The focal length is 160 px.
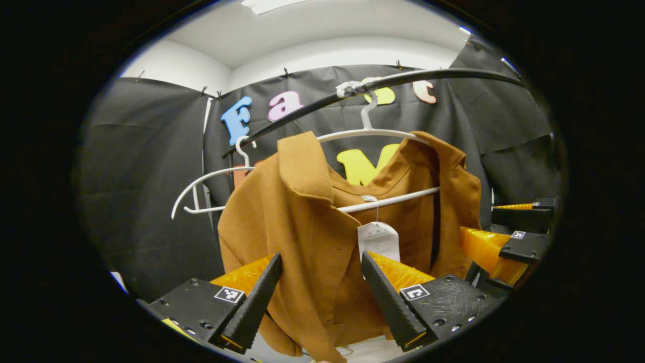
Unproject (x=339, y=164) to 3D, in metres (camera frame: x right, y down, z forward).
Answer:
(0.082, -0.106, 0.740)

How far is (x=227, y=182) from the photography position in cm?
84.9

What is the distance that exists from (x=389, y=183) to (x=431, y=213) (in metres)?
0.077

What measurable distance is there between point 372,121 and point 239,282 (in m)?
0.820

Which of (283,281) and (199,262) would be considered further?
(199,262)

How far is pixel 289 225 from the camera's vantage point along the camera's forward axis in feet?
0.494

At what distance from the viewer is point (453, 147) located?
5.46 inches

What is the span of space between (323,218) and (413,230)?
0.430ft

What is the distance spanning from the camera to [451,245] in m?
0.142

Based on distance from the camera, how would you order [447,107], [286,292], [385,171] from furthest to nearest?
[447,107] → [385,171] → [286,292]

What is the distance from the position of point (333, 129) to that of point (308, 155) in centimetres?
69.2

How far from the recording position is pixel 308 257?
0.529 feet

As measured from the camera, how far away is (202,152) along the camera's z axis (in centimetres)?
86.0

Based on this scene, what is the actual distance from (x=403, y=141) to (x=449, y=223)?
13.8 centimetres

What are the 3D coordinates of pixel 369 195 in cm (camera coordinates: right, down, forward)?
(5.5, 1.6, 18.4)

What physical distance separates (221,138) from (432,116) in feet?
4.281

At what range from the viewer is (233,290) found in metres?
0.064

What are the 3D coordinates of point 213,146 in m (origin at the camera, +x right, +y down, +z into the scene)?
(-0.731, -0.289, 0.884)

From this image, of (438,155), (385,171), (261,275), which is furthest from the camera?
(385,171)

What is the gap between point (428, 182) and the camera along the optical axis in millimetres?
185

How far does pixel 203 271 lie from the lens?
0.636 meters

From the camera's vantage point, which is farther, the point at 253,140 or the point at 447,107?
the point at 447,107

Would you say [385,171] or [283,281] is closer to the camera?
[283,281]
